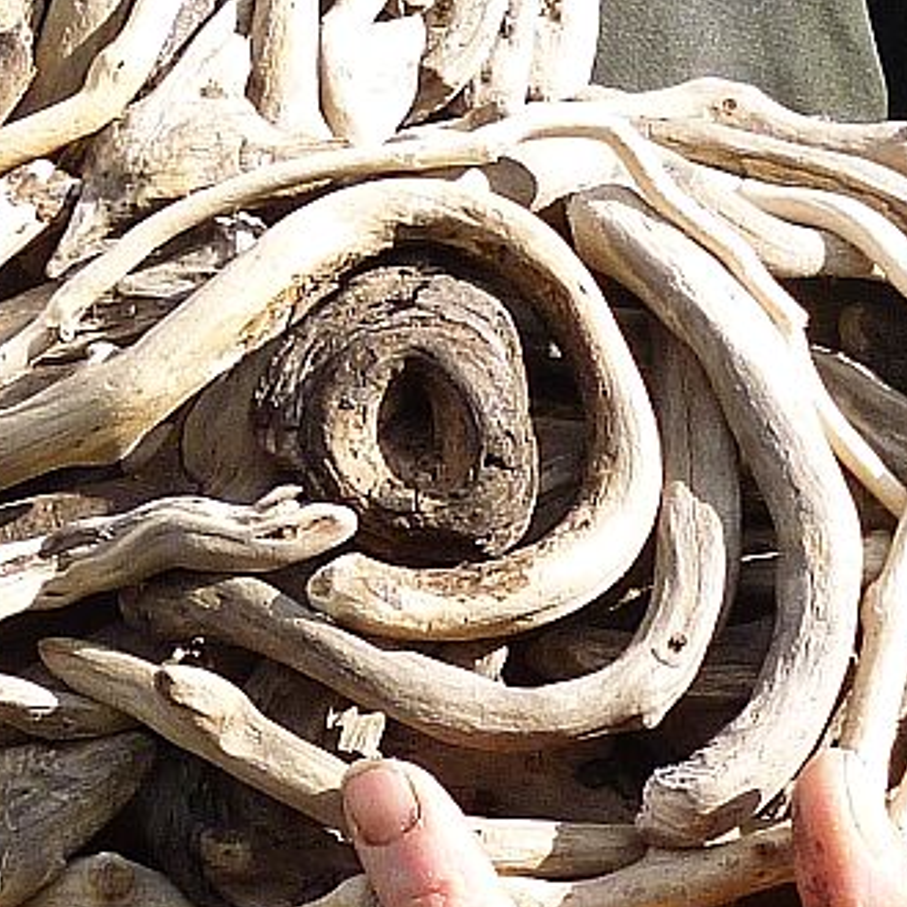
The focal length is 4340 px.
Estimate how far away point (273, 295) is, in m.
0.674
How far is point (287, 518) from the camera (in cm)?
66.2
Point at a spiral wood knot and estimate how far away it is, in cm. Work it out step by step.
Pixel: (408, 410)
Edge pixels: (328, 292), (501, 551)
Span in the image = √((501 − 328)² + (551 − 292)²) = 311 px
Real span ≈ 4.8 cm
Distance from the camera = focal length × real span ÷ span in the image = 4340 × 4.8 ÷ 311 = 67.0 cm
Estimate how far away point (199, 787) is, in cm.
67.9
